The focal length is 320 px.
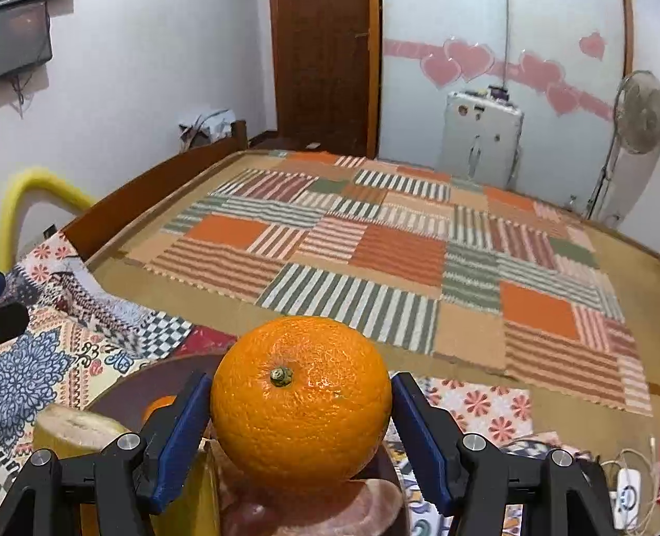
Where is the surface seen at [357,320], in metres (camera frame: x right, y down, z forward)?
(0.043, 0.081, 0.500)

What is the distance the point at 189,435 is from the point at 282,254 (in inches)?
22.25

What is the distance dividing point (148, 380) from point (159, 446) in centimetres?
12.4

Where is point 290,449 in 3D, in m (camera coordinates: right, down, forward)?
(-0.010, 0.052, 0.082)

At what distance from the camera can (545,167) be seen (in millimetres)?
1527

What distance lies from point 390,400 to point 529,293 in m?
0.608

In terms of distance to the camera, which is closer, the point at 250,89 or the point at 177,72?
the point at 177,72

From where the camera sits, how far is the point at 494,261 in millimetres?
650

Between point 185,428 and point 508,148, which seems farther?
point 508,148

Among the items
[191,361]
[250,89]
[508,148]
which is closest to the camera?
[191,361]

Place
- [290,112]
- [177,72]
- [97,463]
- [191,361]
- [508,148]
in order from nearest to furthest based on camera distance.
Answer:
[97,463] < [191,361] < [508,148] < [177,72] < [290,112]

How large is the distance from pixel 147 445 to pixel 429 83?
6.385 feet

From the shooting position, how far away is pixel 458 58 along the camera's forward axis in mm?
1400

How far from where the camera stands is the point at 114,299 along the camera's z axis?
522 mm

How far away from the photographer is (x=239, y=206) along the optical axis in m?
0.811

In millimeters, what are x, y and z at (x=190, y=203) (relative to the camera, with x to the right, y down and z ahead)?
(-385, -188, 834)

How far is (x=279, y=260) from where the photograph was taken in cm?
62.2

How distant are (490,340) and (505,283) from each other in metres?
0.175

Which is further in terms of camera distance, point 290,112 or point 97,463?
point 290,112

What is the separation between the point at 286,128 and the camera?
8.511ft

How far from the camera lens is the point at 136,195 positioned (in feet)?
2.456

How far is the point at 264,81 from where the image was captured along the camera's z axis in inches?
92.93

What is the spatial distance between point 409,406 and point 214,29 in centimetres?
234.3
